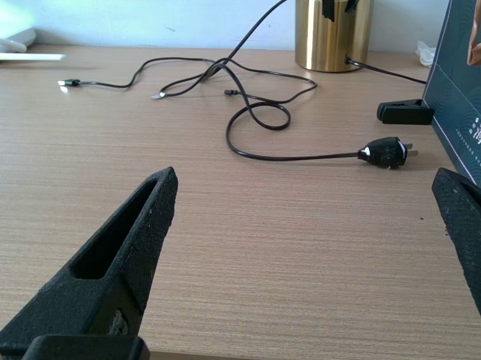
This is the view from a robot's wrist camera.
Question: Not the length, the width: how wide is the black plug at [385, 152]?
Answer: Measured across, the black plug at [385, 152] comes to 28 millimetres.

